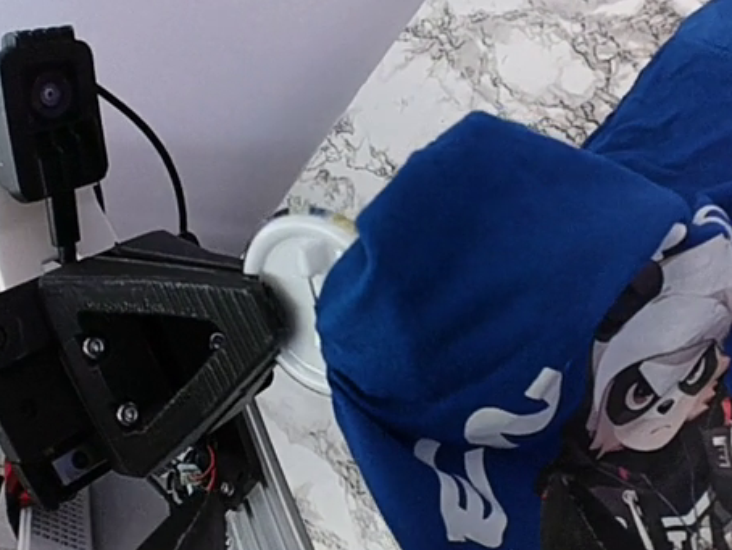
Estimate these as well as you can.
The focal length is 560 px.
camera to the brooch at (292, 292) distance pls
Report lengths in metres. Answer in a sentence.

The estimated depth of the brooch at (292, 292) from the camera is 0.116m.

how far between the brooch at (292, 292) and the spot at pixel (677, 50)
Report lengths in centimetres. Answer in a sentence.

The direct distance between the brooch at (292, 292) and the spot at pixel (677, 50) works out to 27.5cm.

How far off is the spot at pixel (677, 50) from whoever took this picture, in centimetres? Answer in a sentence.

From where the picture was taken, the spot at pixel (677, 50) is about 26.4cm away.

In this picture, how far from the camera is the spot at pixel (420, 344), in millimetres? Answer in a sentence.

Relative to the camera, the spot at pixel (420, 344) sits at a depth of 101mm.

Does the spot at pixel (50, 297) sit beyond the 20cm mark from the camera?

no

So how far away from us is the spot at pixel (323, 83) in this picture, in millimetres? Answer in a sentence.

The spot at pixel (323, 83) is at a depth of 605mm.

